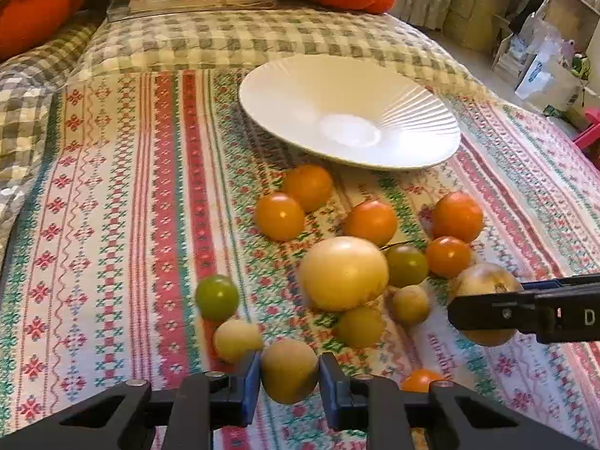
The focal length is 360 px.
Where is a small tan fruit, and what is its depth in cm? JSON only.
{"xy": [288, 376], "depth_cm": 14.2}
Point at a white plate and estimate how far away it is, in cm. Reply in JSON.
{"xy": [426, 149], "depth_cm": 30.2}
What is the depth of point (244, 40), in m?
0.35
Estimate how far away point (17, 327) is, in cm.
19.9
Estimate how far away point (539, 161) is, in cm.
40.0
